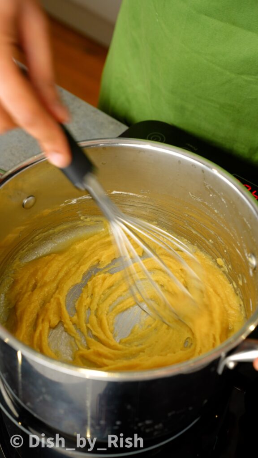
The distance from the camera to the whisk seen at x=141, y=248 is 54.4 cm.
